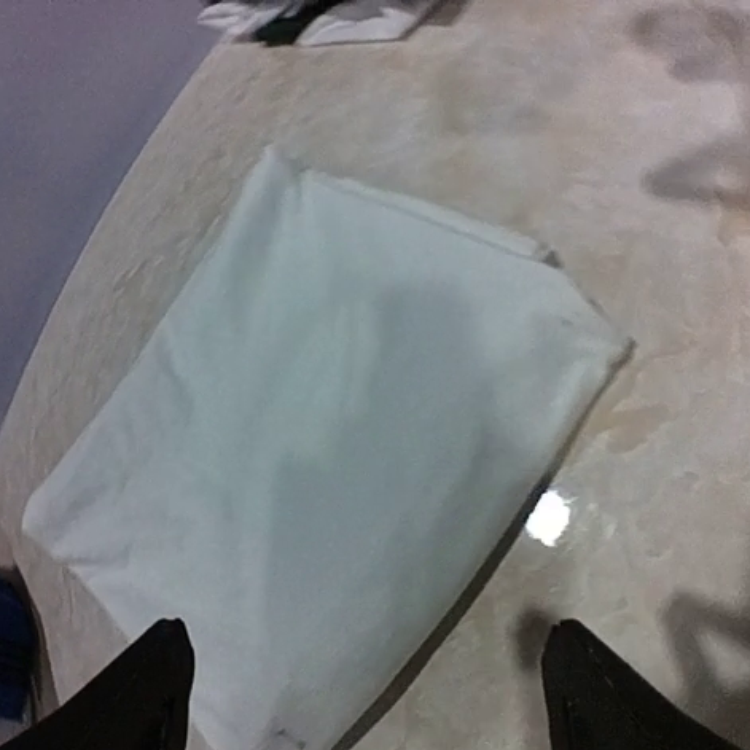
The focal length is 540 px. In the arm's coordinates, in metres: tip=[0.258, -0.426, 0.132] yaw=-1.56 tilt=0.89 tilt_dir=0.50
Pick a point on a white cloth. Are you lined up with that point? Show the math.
White cloth: at (349, 398)
Going straight down, the gripper lands at: (532, 595)
Error right in the picture ≈ -0.065 m
Error up in the picture ≈ 0.083 m
Picture right, in the arm's axes = (cos(yaw), sin(yaw)) = (cos(-1.56), sin(-1.56)) = (0.011, -1.000)
Picture up, in the arm's axes = (-sin(yaw), cos(yaw)) = (1.000, 0.011)
Move = error right × picture right + error up × picture up = -0.065 × (0.011, -1.000) + 0.083 × (1.000, 0.011) = (0.082, 0.066) m
Target = tip + move = (0.258, -0.426) + (0.082, 0.066) = (0.340, -0.360) m
Distance to move = √(0.082² + 0.066²) = 0.105 m
Lined up (within 0.02 m)? 0.105 ≥ 0.02, so no
